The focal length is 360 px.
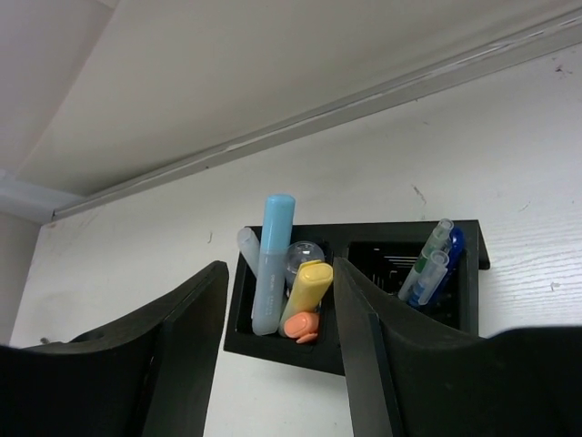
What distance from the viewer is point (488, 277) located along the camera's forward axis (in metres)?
0.323

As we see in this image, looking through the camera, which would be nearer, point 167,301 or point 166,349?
point 166,349

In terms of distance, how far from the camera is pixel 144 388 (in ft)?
0.214

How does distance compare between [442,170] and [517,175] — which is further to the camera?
[442,170]

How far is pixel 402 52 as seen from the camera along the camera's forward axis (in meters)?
0.411

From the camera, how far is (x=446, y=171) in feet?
1.226

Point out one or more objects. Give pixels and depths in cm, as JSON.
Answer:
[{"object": "organizer", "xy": [400, 228], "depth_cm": 24.6}, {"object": "yellow highlighter", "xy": [306, 288], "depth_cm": 22.5}, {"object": "light blue marker", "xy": [274, 259], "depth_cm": 27.5}]

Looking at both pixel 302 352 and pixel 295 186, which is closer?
pixel 302 352

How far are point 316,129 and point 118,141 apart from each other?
1.080ft

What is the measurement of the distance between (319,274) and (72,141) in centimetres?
55.0

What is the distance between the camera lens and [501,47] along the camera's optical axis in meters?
0.389

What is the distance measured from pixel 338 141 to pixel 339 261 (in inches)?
13.48

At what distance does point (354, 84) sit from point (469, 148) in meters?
0.171

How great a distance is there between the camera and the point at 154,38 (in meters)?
0.376

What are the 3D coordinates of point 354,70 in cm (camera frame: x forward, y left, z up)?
(43.6, -7.5, 18.3)

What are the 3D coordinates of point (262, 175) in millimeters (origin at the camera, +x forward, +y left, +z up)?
(508, 43, 64)

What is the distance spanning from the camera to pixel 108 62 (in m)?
0.409

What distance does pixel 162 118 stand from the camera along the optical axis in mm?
516
